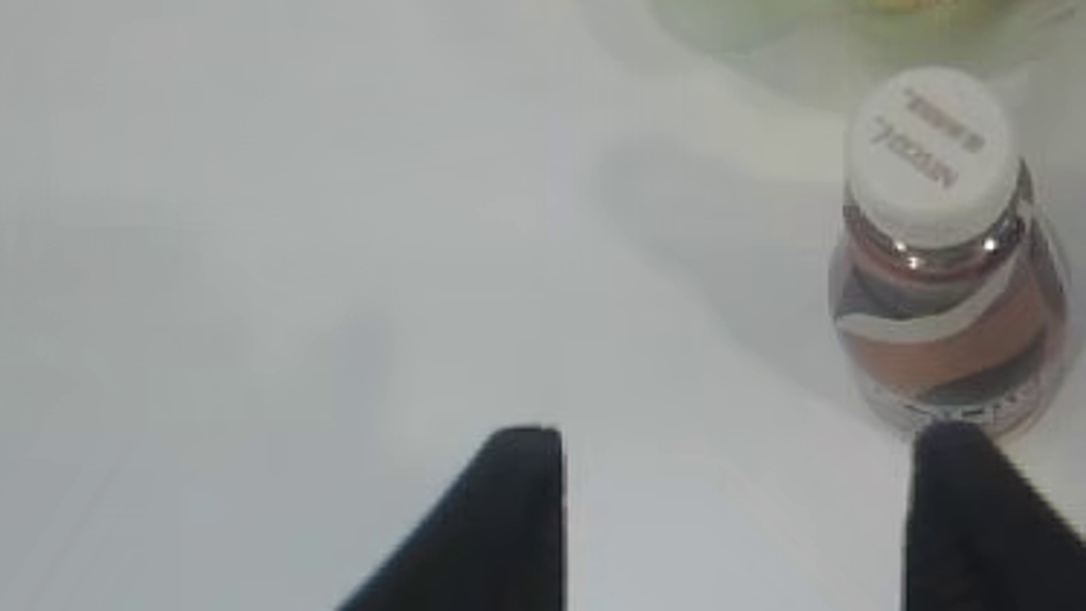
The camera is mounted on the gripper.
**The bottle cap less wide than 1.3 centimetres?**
Nope.

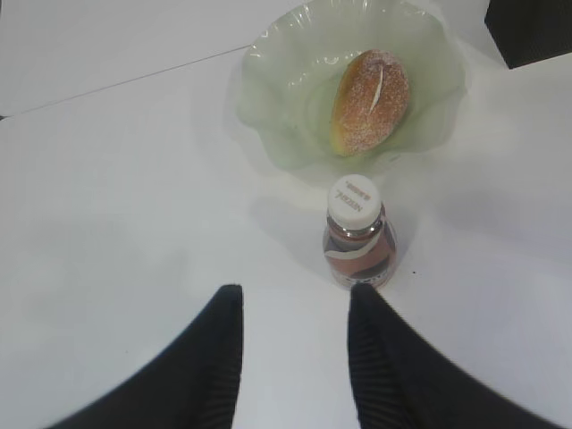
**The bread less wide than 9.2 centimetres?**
Yep.

